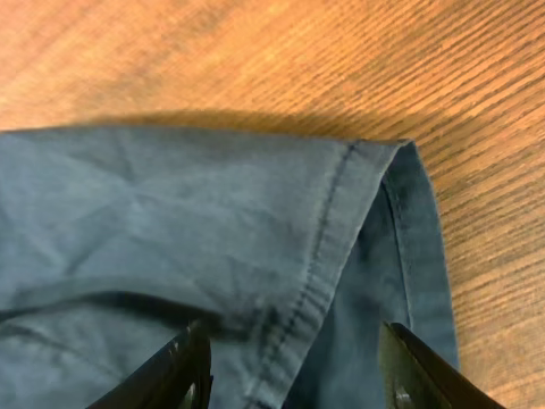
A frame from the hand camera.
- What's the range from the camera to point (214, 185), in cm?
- About 12.1 cm.
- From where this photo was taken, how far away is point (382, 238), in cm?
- Roughly 11.0 cm from the viewpoint.
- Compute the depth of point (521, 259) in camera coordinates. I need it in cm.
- Its depth is about 11.1 cm.
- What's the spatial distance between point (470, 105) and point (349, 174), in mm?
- Somewhere around 53 mm.
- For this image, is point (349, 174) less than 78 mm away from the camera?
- No.
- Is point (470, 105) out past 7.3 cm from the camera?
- Yes.
